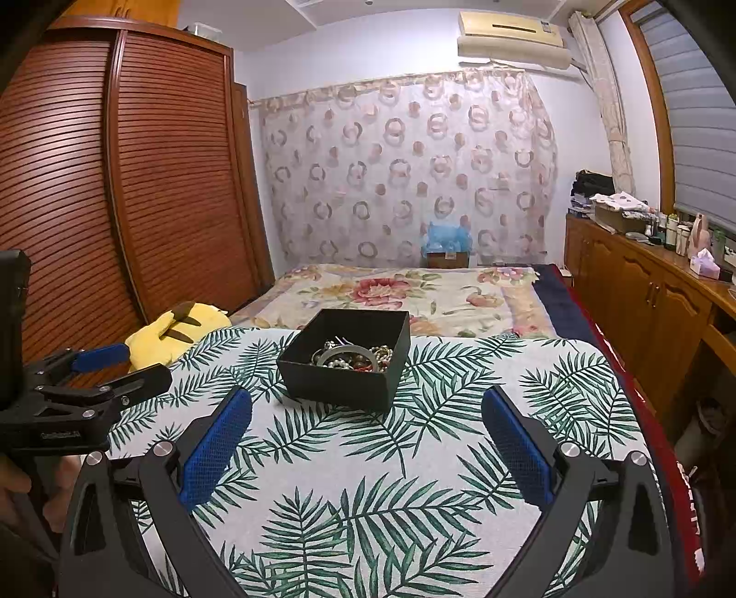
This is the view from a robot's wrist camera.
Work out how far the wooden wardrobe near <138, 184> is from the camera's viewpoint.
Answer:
67.1 cm
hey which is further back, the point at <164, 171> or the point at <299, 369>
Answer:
the point at <164, 171>
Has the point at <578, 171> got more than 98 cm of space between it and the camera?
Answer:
yes
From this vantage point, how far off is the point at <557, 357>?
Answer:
31.4 cm
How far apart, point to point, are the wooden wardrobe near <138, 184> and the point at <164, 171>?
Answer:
14.0 cm
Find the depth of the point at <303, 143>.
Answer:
193.5 cm
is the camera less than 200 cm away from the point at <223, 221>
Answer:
yes
